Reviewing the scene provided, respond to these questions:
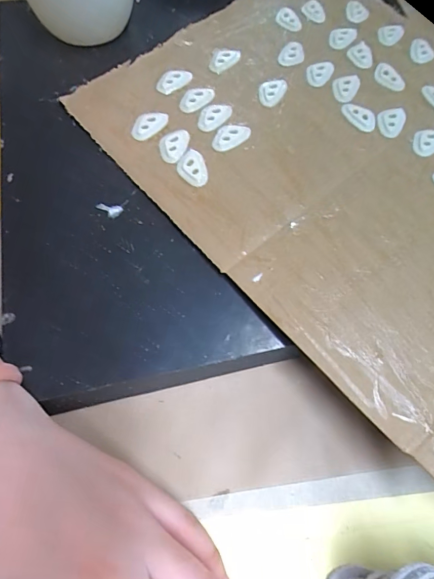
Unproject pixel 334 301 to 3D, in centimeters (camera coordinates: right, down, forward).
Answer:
(6.0, 0.6, 19.7)

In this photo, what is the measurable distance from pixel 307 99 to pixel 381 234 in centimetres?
10.8

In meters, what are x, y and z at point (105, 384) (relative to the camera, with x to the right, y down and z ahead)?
(-0.054, 0.046, 0.188)

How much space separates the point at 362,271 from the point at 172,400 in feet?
0.40

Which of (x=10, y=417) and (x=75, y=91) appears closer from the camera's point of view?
(x=10, y=417)

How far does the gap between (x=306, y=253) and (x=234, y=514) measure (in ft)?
0.45

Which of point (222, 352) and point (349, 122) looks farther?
point (349, 122)

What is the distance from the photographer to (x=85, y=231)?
0.22 meters

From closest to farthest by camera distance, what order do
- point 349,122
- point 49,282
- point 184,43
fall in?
1. point 49,282
2. point 349,122
3. point 184,43

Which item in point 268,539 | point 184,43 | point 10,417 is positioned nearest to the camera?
point 10,417

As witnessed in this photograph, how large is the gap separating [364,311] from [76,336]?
0.476 feet

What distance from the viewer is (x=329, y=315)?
0.20 meters

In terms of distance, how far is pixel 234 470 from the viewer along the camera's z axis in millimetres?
198

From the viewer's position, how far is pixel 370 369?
18.4 cm

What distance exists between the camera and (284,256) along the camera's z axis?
209 millimetres

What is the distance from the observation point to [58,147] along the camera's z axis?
0.797 ft

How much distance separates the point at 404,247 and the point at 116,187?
0.546ft

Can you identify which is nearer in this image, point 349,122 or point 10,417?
point 10,417

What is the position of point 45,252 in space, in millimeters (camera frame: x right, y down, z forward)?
(-94, -20, 212)

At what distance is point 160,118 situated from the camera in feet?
0.80

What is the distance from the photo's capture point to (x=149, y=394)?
209 mm

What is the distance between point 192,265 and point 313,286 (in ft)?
0.21

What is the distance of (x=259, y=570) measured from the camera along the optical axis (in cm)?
18.3
